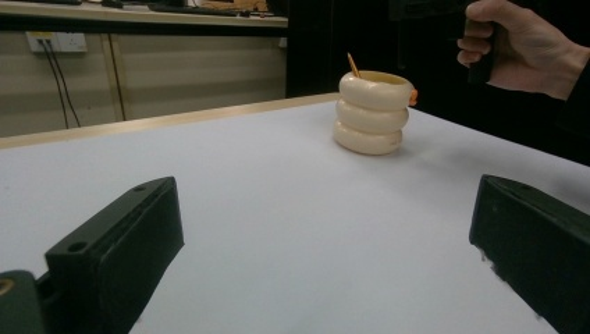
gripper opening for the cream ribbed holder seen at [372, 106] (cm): 10
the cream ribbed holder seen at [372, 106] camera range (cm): 39
